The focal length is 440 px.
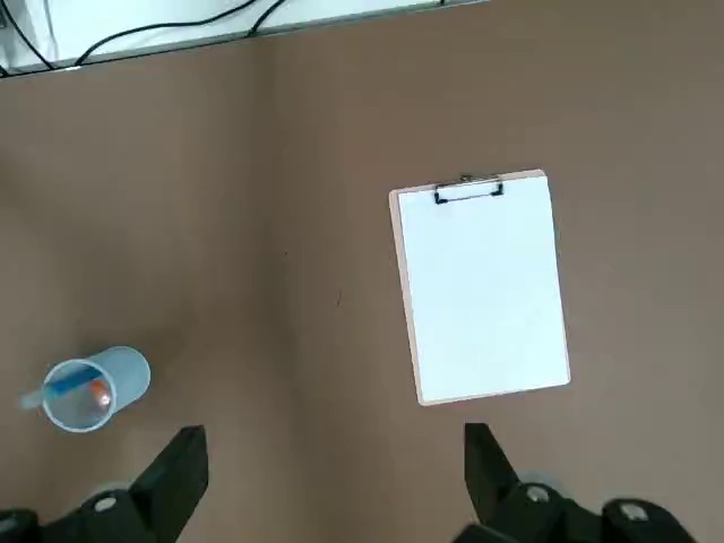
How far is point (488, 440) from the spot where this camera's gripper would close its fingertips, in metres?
0.055

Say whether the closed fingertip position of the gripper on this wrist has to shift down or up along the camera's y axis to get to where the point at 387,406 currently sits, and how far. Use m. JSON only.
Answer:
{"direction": "down", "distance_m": 0.137}

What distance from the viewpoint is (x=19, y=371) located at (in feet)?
2.047

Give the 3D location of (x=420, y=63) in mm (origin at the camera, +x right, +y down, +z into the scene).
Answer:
(80, -294, 611)

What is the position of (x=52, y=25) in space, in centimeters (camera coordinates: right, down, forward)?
(-43.7, -34.9, 61.3)

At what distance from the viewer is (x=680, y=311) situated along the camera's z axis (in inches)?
24.61

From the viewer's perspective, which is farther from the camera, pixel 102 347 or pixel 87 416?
pixel 102 347

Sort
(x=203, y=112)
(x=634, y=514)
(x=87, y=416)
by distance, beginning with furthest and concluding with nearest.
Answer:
(x=203, y=112) → (x=87, y=416) → (x=634, y=514)

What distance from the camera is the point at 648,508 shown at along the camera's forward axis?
88 mm

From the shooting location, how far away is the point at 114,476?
0.630 meters

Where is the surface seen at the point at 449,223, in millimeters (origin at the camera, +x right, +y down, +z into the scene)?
(121, -70, 616)

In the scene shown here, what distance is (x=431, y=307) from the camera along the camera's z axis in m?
0.622

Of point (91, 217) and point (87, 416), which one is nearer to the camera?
point (87, 416)

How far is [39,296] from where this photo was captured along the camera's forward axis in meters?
0.620

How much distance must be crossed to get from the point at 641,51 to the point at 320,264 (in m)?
0.542

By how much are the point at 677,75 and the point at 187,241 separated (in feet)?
2.393

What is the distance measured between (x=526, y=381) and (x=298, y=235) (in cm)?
38.8

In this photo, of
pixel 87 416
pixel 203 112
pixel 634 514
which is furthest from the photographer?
pixel 203 112

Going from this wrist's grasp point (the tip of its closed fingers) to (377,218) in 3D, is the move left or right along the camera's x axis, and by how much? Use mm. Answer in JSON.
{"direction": "right", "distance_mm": 28}

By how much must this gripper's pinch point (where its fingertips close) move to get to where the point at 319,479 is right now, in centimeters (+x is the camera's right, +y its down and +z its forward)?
(-5.5, 24.3, 47.6)

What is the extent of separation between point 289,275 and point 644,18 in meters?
0.615

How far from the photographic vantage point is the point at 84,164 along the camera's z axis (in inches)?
24.17

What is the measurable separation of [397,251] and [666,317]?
0.400m

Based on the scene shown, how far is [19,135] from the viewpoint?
612 mm

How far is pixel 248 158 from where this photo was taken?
61.5 cm

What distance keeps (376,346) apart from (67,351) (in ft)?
1.454
